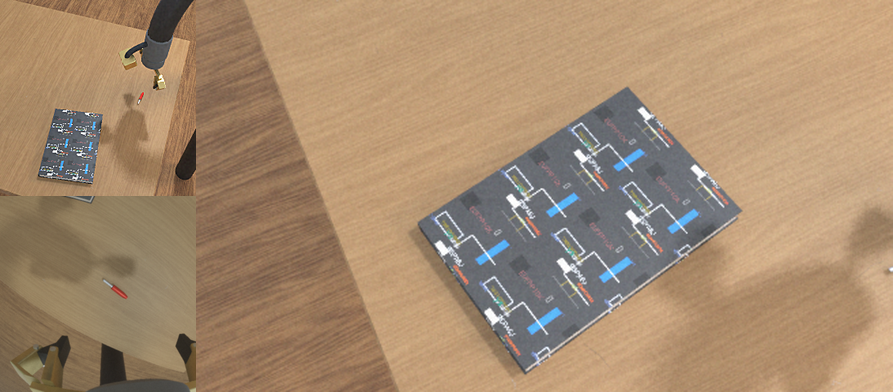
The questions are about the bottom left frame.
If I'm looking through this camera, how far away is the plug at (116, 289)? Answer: around 195 millimeters
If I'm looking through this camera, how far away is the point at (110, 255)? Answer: around 186 millimeters
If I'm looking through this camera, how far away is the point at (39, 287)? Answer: around 213 millimeters
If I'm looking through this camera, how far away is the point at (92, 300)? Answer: around 213 millimeters
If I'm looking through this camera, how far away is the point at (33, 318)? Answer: around 1146 millimeters
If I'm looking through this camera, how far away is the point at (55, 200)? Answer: around 163 millimeters
